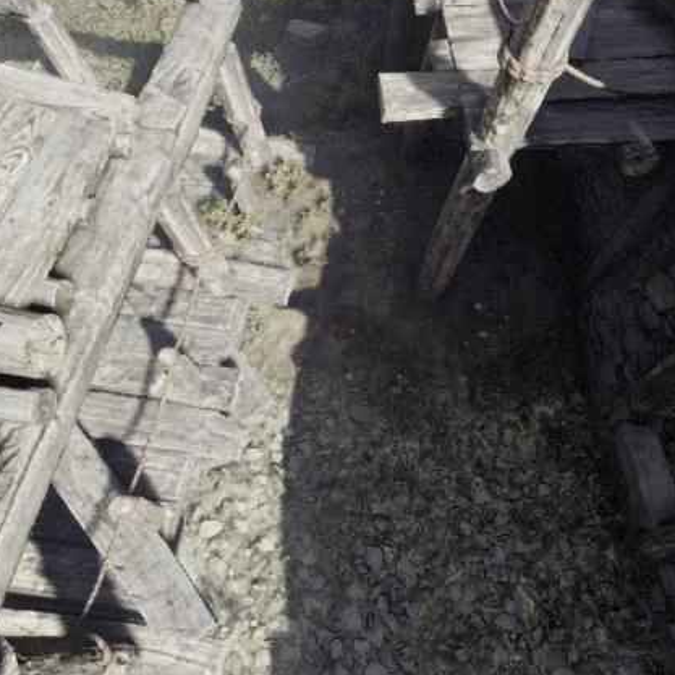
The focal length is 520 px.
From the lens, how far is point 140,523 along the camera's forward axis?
196 inches

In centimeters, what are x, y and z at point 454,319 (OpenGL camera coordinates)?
(162, 24, -708)

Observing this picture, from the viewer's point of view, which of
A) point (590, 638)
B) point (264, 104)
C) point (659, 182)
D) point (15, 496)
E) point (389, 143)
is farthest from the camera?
point (264, 104)

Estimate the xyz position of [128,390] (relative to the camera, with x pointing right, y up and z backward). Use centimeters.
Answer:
(-237, -61, -598)

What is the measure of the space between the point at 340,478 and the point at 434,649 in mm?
2251

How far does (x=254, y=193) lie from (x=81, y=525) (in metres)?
4.89

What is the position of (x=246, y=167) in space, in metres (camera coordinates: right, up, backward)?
(-1.36, 2.58, -7.94)

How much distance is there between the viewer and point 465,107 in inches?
191

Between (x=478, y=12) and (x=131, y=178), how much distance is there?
4.01 metres

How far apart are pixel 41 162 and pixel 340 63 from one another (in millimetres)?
6981

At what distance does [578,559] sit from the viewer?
6.42 meters

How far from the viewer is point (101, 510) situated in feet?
17.1

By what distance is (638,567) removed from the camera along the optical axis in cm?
577

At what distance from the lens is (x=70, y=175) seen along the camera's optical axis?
4.06 m

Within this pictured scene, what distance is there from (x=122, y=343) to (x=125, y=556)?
247 centimetres

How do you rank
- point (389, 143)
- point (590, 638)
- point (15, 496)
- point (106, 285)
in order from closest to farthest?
point (15, 496) → point (106, 285) → point (590, 638) → point (389, 143)

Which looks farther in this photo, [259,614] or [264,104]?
[264,104]

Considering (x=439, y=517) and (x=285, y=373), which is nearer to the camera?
(x=439, y=517)

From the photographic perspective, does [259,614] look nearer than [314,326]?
Yes

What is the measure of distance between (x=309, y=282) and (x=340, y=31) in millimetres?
5649

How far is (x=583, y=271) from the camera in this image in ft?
22.7

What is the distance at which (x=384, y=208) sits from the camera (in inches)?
296

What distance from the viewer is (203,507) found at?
655 centimetres
